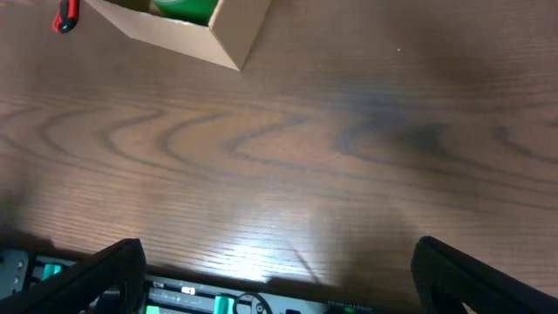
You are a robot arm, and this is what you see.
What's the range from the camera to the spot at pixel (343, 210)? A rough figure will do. 32 centimetres
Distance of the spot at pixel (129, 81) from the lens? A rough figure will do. 41 centimetres
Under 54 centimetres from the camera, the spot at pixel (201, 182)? yep
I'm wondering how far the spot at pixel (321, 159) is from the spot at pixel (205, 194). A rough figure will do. 15 centimetres
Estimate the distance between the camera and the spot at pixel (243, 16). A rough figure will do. 33 centimetres
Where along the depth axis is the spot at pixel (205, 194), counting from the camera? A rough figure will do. 36 centimetres
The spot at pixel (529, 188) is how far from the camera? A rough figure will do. 29 centimetres
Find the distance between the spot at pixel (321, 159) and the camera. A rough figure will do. 33 centimetres
